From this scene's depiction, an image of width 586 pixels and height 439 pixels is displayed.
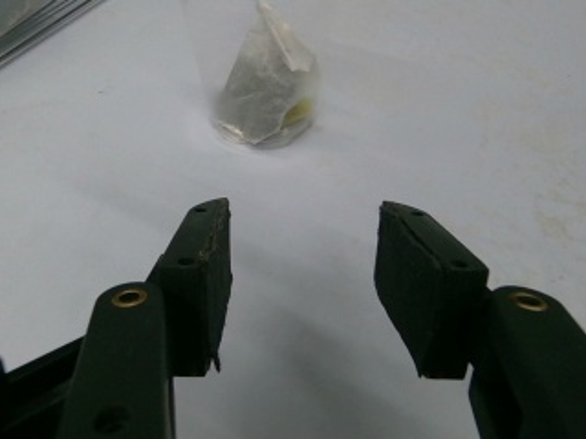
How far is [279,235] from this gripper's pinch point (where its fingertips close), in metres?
0.040

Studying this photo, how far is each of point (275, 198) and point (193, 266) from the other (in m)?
0.093

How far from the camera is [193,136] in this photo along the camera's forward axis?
0.180m

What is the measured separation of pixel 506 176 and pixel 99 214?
0.169m

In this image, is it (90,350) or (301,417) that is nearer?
(90,350)

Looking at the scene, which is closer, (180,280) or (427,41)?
(180,280)

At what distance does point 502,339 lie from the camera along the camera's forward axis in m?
0.064

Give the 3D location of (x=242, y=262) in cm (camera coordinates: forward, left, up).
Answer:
(14.4, 1.9, -1.6)

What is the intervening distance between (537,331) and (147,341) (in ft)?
0.193

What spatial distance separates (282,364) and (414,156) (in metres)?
0.107

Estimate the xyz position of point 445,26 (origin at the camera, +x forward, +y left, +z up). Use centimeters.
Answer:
(24.1, -9.1, 11.5)

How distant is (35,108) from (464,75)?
21.8cm

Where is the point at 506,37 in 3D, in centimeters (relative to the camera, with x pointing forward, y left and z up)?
(23.6, -12.3, 10.6)

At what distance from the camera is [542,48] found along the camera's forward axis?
23.1 cm

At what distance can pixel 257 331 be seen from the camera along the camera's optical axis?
130mm

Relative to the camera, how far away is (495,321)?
0.068m

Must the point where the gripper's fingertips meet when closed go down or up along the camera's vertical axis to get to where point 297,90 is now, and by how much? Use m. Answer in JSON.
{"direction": "up", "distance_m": 0.060}

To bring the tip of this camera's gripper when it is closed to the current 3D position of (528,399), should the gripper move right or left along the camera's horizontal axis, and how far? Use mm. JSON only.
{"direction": "right", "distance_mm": 29}

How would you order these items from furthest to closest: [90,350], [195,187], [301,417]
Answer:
[195,187], [301,417], [90,350]

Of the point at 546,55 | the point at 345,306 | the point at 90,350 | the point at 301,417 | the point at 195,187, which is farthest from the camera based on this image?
the point at 546,55

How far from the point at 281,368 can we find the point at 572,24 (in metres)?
0.267

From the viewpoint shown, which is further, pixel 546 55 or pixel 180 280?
pixel 546 55

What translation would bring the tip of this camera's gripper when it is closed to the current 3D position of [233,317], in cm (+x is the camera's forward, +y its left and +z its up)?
(1.9, 2.3, -2.6)

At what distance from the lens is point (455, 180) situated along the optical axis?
17.1cm

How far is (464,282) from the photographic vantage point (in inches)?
2.81

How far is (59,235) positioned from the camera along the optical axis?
147 millimetres

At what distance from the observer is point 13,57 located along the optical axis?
0.208 metres
